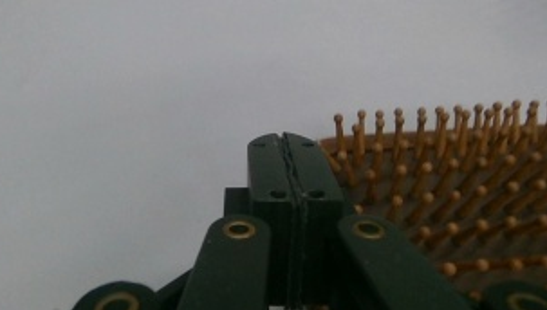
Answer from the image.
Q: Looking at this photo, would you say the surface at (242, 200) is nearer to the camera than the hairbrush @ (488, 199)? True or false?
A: true
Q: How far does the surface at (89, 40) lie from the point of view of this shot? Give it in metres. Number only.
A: 0.196
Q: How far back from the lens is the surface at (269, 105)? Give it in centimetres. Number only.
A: 18.2
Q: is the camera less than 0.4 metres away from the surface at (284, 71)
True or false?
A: true
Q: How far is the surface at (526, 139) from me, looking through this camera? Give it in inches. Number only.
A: 5.8
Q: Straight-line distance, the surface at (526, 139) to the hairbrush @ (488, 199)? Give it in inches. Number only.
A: 1.4
